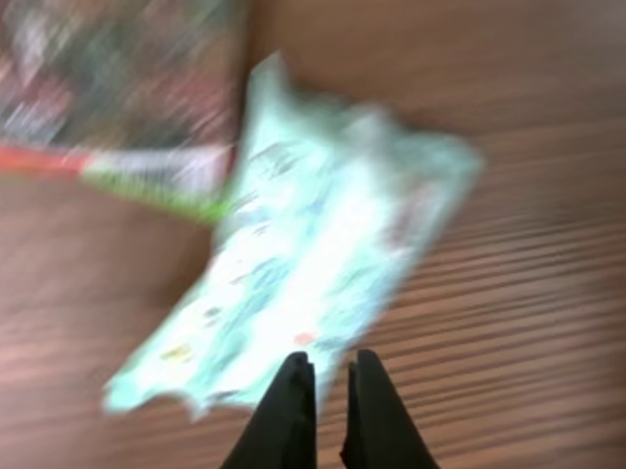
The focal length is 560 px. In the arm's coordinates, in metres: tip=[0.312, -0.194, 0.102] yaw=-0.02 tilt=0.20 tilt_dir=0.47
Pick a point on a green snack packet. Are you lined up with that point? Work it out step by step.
Green snack packet: at (351, 184)
Going straight down, the gripper lands at: (277, 174)
Gap right in the image: about 0.025 m
Gap up in the image: about -0.003 m
Image right, in the arm's axes = (cos(yaw), sin(yaw)) = (cos(-0.02), sin(-0.02)) = (1.000, -0.020)
Image up, in the arm's axes = (-sin(yaw), cos(yaw)) = (0.020, 1.000)
Move = gap right * image right + gap up * image up = 0.025 * (1.000, -0.020) + (-0.003) * (0.020, 1.000) = (0.025, -0.004) m
Goal = tip + move = (0.312, -0.194) + (0.025, -0.004) = (0.337, -0.198) m
Distance to move = sqrt(0.025^2 + (-0.004)^2) = 0.025 m
Lined up (within 0.02 m)? 0.025 >= 0.02, so no
